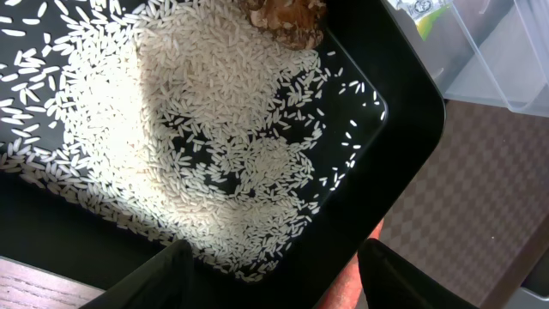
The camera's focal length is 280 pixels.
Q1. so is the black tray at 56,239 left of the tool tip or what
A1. yes

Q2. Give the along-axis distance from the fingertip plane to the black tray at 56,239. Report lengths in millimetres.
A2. Roughly 22 mm.

